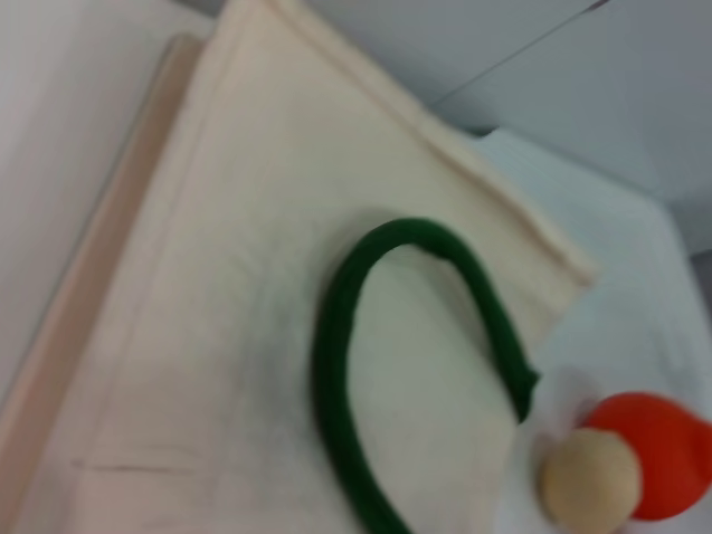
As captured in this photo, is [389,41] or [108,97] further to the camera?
[389,41]

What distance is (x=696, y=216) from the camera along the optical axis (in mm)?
812

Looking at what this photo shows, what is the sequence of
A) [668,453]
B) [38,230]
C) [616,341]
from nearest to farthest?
[38,230] < [668,453] < [616,341]

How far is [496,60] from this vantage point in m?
0.471

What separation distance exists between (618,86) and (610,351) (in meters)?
0.208

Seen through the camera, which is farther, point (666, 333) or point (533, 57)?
point (666, 333)

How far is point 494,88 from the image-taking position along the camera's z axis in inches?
19.85

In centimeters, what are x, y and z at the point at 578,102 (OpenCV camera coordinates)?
(17.5, -13.0, 54.3)

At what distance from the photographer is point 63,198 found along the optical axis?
0.936ft

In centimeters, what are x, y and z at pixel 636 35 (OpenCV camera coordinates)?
(19.1, -15.9, 47.2)

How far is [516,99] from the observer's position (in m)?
0.524

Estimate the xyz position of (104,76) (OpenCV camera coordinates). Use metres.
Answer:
(-0.118, -0.089, 0.321)

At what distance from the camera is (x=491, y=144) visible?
0.545 m

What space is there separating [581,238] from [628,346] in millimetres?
99

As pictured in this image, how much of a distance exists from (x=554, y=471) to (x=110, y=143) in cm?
31.1

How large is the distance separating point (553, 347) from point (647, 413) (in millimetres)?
83

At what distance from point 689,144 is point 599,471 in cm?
39.2

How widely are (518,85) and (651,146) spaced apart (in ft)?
0.701

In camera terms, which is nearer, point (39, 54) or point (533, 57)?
point (39, 54)

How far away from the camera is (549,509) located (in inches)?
16.52

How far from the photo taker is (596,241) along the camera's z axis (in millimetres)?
613

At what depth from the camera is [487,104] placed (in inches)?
20.52

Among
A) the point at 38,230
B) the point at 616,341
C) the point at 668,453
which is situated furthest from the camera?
the point at 616,341
